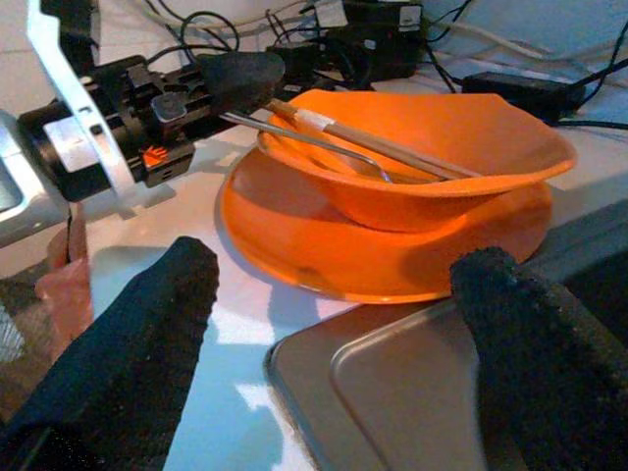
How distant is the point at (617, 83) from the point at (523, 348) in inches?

About 19.2 inches.

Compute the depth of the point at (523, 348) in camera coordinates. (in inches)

About 2.9 inches.

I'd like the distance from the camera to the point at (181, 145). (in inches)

About 8.1 inches.

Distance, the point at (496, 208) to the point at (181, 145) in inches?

About 8.0 inches.

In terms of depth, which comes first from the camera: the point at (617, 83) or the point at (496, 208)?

The point at (496, 208).

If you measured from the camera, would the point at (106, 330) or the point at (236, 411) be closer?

The point at (106, 330).

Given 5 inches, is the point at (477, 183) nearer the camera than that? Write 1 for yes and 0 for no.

0

